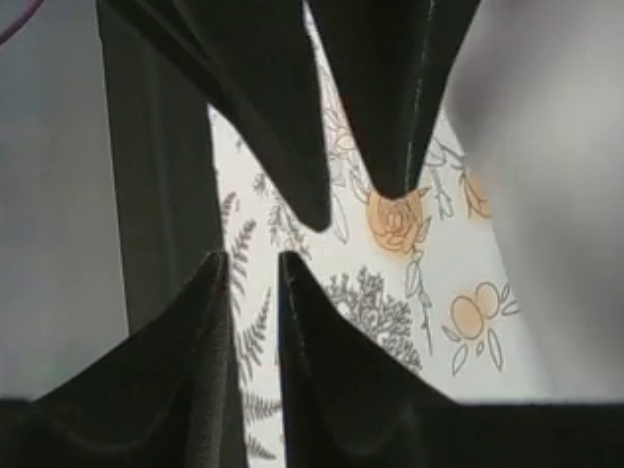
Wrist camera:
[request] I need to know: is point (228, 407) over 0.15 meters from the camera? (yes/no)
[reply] Yes
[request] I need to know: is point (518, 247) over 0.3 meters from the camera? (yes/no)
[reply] No
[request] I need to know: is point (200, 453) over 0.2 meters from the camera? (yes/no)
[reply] No
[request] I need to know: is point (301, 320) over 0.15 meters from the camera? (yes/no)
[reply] No
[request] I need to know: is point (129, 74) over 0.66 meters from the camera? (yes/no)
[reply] No
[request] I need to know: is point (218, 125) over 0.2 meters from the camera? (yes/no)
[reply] Yes
